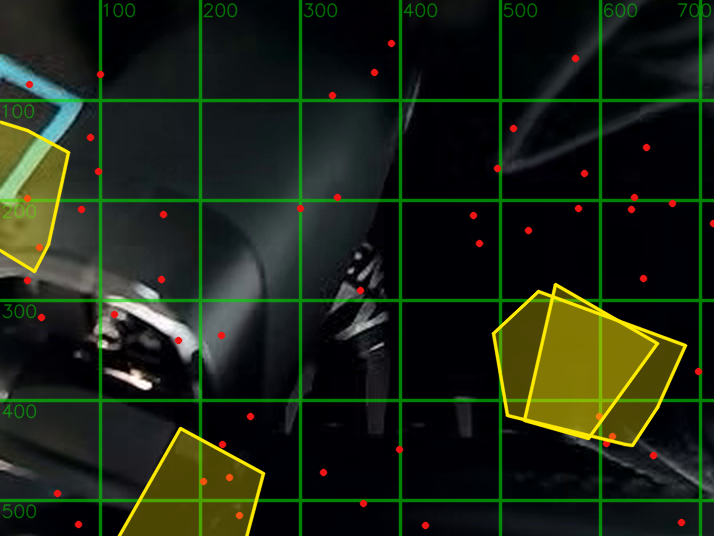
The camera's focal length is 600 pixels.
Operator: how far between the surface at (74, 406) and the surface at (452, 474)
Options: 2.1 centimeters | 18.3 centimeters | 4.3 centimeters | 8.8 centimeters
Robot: 4.3 centimeters
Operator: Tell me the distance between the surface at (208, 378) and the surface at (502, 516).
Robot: 3.3 centimeters
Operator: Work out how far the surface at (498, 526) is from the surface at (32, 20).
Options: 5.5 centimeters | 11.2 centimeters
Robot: 11.2 centimeters
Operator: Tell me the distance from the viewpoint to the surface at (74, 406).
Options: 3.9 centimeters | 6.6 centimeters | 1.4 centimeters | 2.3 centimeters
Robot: 6.6 centimeters
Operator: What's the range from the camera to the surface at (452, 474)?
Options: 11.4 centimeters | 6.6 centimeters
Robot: 6.6 centimeters
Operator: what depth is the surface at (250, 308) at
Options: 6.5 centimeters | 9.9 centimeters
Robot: 6.5 centimeters
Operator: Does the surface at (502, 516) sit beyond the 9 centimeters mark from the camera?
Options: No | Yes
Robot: No
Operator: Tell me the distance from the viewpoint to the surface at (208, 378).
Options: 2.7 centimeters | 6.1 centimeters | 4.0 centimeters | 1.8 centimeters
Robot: 6.1 centimeters
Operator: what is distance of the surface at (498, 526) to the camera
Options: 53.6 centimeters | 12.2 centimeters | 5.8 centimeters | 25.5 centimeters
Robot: 5.8 centimeters
